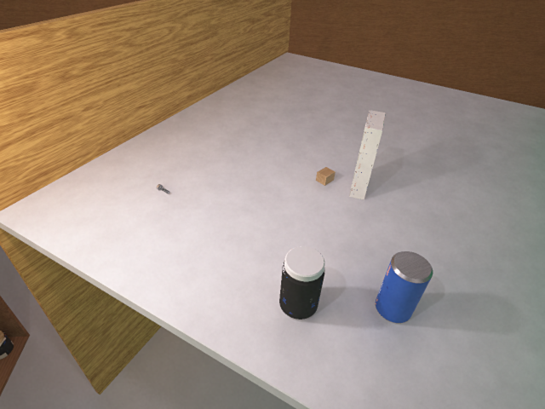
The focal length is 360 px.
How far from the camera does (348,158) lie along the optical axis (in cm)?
103.6

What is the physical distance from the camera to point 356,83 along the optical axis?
1480 mm

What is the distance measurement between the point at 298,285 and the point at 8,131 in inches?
27.55

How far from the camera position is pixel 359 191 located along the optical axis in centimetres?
88.0

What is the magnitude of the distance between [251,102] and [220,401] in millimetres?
1146

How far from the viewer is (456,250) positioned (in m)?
0.77

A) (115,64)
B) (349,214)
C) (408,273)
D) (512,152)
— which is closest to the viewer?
(408,273)

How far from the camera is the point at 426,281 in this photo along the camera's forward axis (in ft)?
1.82

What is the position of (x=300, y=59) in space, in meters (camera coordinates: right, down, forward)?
(0.131, -0.688, 1.688)

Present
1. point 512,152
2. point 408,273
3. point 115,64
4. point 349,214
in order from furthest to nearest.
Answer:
point 512,152 → point 115,64 → point 349,214 → point 408,273

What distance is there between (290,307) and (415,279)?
0.680ft

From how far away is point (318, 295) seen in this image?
1.956 ft

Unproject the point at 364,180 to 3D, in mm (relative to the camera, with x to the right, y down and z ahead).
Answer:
(220, -58, 857)

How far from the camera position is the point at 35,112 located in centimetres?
79.9

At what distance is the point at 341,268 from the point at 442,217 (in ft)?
1.03

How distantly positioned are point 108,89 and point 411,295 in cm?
88.0

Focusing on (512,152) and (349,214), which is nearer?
(349,214)

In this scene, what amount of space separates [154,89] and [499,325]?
3.450 ft

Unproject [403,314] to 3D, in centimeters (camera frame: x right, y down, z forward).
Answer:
(22.3, 18.8, 60.9)

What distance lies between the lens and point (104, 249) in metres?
0.73

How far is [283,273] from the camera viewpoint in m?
0.58

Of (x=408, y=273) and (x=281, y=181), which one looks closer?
(x=408, y=273)

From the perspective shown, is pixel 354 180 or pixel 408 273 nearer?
pixel 408 273
